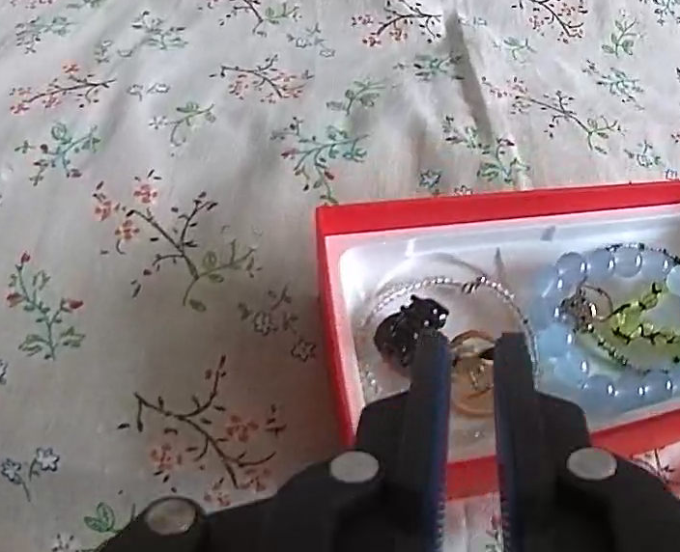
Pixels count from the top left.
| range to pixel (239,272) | 23.5 cm |
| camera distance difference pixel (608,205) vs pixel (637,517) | 14.5 cm |
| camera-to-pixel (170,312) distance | 22.6 cm |
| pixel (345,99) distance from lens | 30.3 cm |
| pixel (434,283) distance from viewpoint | 20.7 cm |
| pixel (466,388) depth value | 18.3 cm |
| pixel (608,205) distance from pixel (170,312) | 17.5 cm |
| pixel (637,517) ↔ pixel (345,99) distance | 27.1 cm |
